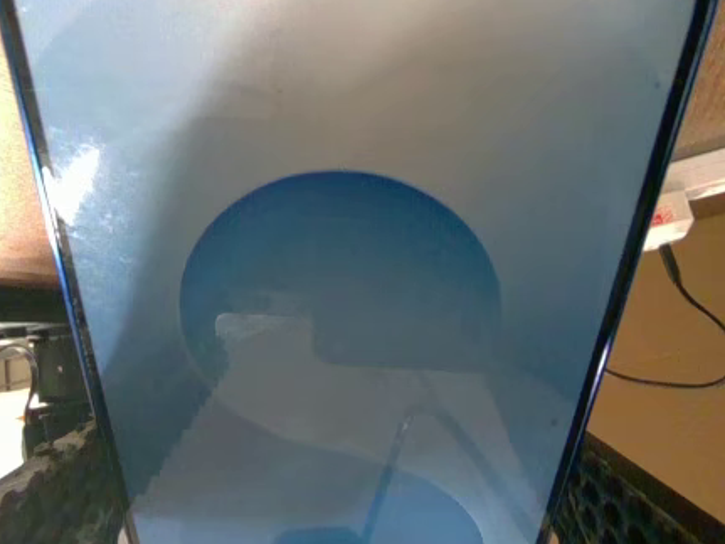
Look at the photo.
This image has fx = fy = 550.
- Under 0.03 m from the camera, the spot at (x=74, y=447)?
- No
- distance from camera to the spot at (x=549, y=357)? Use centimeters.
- 7.7 cm
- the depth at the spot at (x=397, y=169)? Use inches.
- 2.6 in
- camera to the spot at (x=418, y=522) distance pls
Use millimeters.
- 93 mm
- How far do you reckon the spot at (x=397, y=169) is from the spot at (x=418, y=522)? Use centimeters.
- 6.2 cm
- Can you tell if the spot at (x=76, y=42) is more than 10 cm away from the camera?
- No
